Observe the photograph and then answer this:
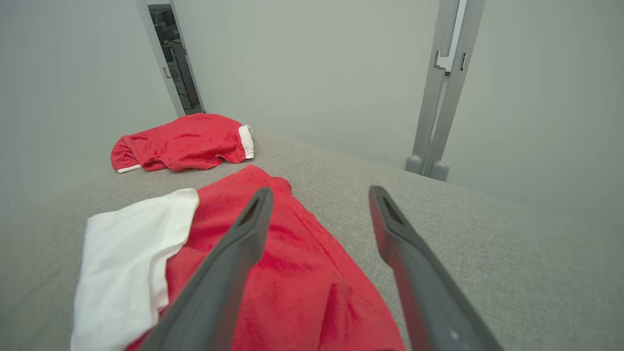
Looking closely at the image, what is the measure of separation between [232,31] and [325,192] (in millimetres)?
760

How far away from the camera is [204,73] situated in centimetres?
100.6

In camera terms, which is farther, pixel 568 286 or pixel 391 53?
pixel 391 53

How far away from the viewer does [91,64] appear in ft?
2.145

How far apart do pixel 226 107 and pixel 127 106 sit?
36.3 cm

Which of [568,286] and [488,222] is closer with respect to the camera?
[568,286]

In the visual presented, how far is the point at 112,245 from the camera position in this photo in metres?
0.173

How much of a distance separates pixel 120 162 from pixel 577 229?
0.687m

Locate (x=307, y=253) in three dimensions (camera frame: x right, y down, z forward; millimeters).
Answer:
(-3, 69, 211)

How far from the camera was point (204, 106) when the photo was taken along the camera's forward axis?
43.42 inches

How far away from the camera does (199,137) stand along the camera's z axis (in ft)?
1.613

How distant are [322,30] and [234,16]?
0.344 metres

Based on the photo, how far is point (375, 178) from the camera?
1.180ft

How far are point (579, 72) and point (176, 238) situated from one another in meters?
0.653

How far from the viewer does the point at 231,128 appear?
52.0 centimetres

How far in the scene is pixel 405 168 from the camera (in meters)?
0.677

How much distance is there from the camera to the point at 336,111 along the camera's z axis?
73.0 centimetres

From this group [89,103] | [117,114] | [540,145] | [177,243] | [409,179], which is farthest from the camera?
[117,114]

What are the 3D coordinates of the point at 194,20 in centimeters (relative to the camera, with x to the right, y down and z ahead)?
(-44.4, -58.3, 89.1)

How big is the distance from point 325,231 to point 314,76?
1.930 ft

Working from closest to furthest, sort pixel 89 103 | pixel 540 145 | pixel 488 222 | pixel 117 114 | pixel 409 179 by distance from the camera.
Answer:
1. pixel 488 222
2. pixel 409 179
3. pixel 540 145
4. pixel 89 103
5. pixel 117 114

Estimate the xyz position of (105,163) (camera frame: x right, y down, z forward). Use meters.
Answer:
(-0.657, -0.036, 0.749)

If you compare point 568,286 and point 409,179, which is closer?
point 568,286
